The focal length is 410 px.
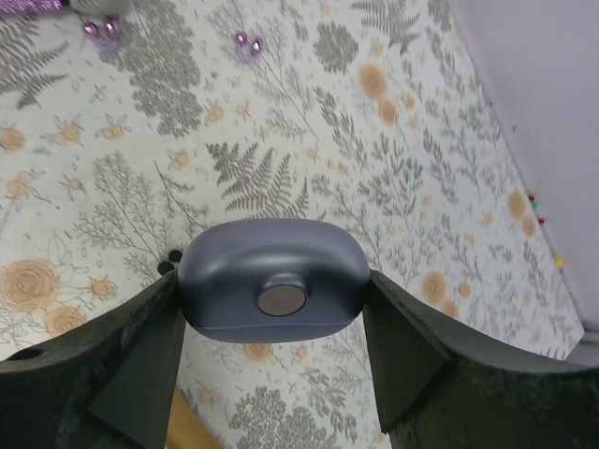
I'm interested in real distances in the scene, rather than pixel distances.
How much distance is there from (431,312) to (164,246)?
30.0 cm

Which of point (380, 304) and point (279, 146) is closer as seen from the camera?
point (380, 304)

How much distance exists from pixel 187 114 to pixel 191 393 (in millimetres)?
258

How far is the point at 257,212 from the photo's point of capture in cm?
40.5

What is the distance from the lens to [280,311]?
0.407 feet

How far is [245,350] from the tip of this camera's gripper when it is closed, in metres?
0.26

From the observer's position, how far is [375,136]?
0.48 meters

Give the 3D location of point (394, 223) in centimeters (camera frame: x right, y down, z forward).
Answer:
(11.2, -0.1, 48.9)

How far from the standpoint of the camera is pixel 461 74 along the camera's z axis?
564 millimetres

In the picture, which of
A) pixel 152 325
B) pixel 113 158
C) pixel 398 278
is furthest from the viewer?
pixel 398 278

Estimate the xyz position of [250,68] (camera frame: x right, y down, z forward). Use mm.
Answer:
(-51, -158, 411)

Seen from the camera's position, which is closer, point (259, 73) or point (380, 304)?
point (380, 304)

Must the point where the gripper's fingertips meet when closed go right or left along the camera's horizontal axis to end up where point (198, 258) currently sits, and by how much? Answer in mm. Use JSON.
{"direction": "left", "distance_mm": 20}

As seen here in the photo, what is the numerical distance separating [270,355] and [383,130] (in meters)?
0.29

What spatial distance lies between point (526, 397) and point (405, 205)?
46.1 cm

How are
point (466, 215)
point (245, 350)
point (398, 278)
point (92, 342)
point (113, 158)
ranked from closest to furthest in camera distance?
point (92, 342) → point (113, 158) → point (245, 350) → point (398, 278) → point (466, 215)

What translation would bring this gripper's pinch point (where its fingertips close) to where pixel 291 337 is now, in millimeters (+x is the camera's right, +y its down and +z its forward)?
(7, 19, -10)

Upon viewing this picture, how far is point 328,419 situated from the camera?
42.8 cm

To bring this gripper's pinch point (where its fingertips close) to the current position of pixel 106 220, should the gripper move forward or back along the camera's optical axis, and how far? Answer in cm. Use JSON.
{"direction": "forward", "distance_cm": 18.7}

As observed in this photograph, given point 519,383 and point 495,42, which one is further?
point 495,42

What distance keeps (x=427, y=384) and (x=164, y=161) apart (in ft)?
1.08

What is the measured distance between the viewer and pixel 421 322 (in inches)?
3.70

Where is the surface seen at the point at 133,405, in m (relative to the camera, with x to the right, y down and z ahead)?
(-0.038, 0.041, 0.088)

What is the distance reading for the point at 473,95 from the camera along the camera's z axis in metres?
0.57

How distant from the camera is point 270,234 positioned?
122 mm

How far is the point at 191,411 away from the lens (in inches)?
13.35
